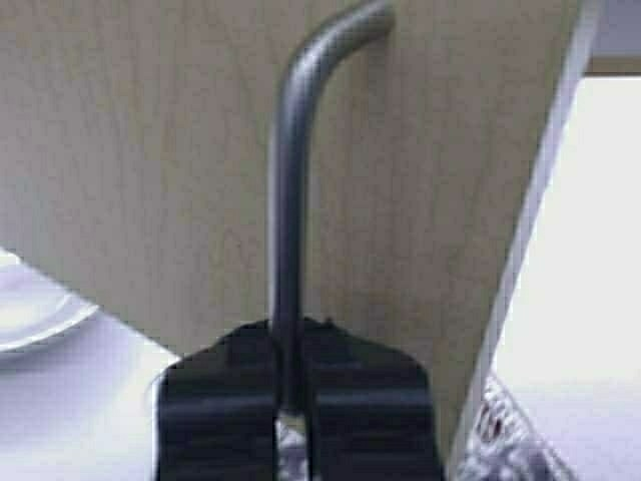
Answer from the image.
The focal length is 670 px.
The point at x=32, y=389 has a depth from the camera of 0.613 m.
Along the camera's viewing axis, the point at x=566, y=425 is 0.608 m out.
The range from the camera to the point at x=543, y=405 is 0.626 m.
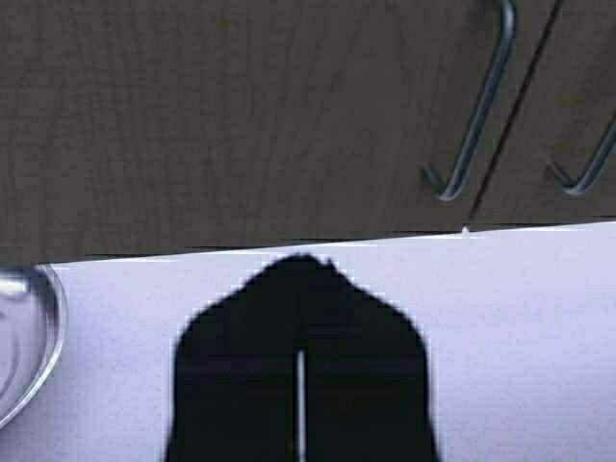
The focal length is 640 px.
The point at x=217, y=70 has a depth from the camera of 0.259 m.
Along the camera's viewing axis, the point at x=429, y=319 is 0.720 m out.
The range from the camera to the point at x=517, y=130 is 0.323 m.
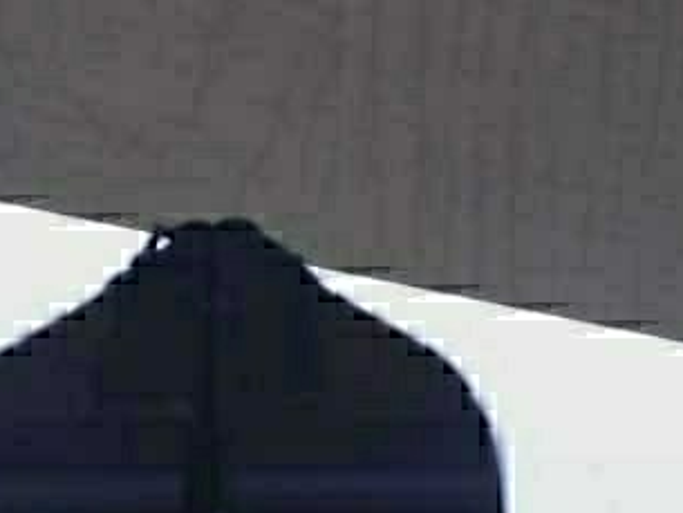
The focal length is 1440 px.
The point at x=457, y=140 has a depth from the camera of 0.317 m.
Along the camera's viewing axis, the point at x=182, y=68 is 0.317 m out.
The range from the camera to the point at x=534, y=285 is 0.347 m.
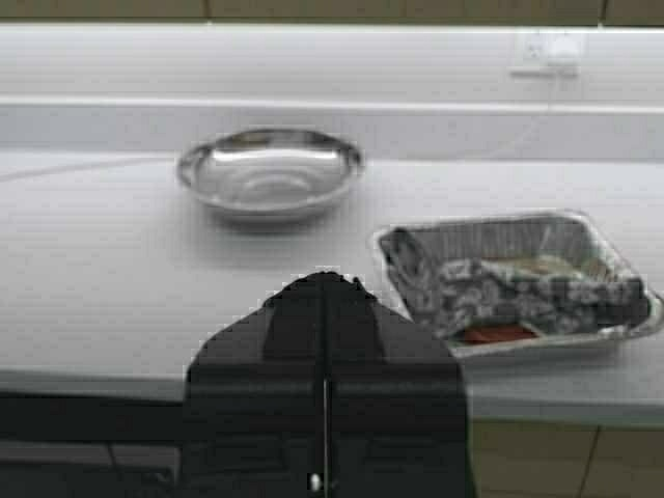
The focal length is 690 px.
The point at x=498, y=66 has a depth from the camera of 1.053 m.
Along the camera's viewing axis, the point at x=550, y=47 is 1.026 m out.
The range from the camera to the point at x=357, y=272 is 0.850 m.
